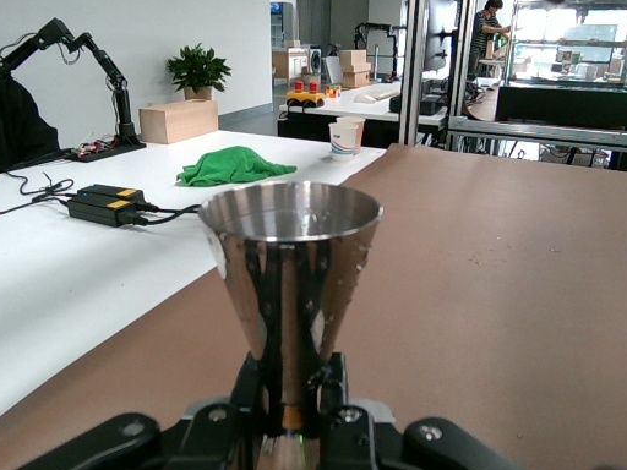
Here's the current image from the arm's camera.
The distance between the camera and the spot at x=173, y=277 comes out to 59.9 cm.
Of the spot at x=4, y=151 and the spot at x=50, y=377, the lower depth value goes to the spot at x=50, y=377.
Measured from the camera, the spot at x=528, y=435 is 35.8 cm away.
The photo places the spot at x=87, y=269 at a depth of 61.6 cm.
